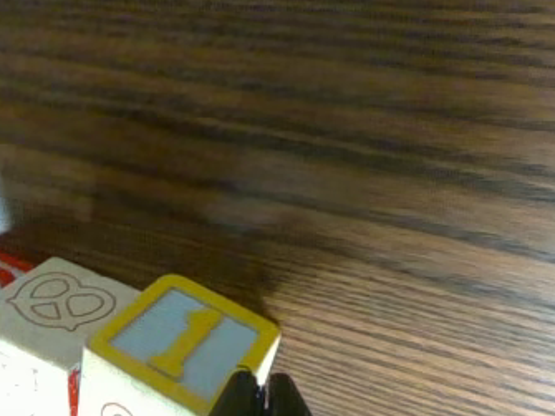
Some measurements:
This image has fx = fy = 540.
Operator: What's the distance from my viewpoint to the yellow-topped block at column 176, row 340?
Robot: 10.5 cm from the camera.
Operator: So how far is the spot at column 163, row 33 from the yellow-topped block at column 176, row 340?
Robot: About 6.0 cm, straight-line.
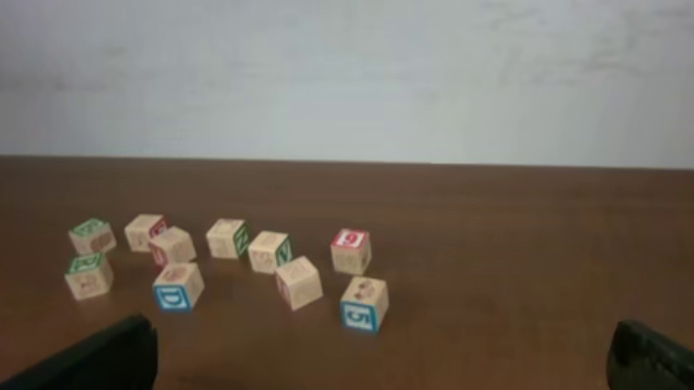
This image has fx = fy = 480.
Operator: What's the distance from my viewpoint to the red-lettered block at column 298, row 282?
Robot: 42.2 cm from the camera.
Operator: So how far is the pale wall at column 384, row 38 from the red-lettered block at column 298, row 282?
Robot: About 32.9 cm, straight-line.
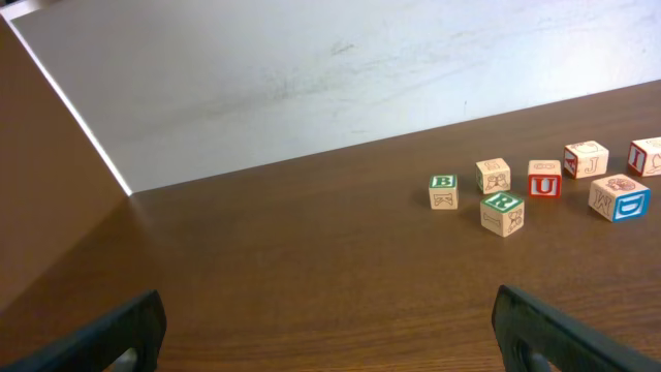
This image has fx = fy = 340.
Operator: What's the distance from my viewpoint to the spot at column 449, row 81?
Robot: 55.9 cm from the camera.
Operator: So how far is the blue-faced block at column 619, row 197 from the spot at column 449, row 81?
Robot: About 32.6 cm, straight-line.
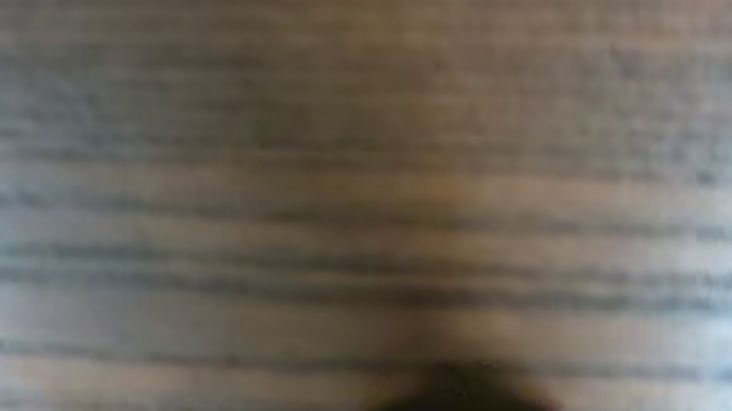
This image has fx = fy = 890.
Operator: What's the distance from my viewpoint to the spot at column 229, row 262?
Robot: 10.7 cm from the camera.
Operator: So how far is the spot at column 534, row 311 from the spot at column 229, row 262?
Robot: About 3.7 cm, straight-line.
